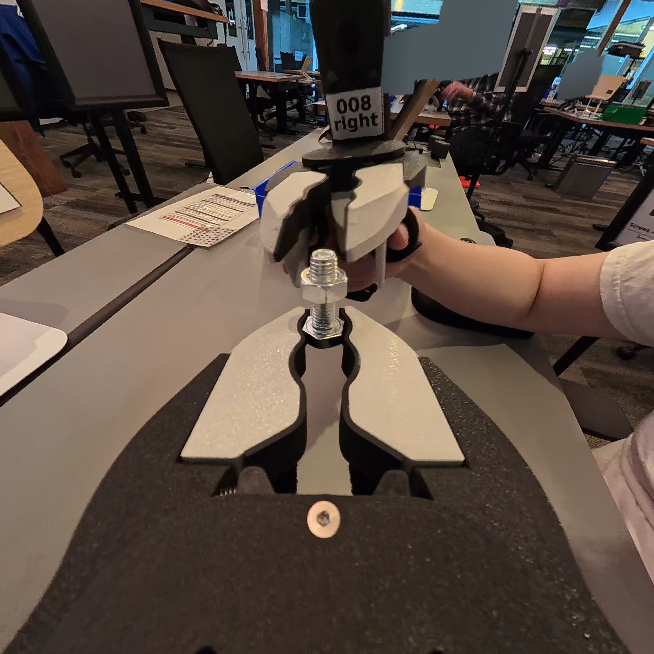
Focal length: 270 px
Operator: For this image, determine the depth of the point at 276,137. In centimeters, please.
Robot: 439.3cm.
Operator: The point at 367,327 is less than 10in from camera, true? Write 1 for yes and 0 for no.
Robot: 1
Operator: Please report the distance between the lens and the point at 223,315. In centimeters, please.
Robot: 37.9cm.
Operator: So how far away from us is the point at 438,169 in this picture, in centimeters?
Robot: 116.0cm.
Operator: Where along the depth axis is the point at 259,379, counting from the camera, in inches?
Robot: 3.3in.
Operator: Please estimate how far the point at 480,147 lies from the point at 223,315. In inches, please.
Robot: 86.4in.
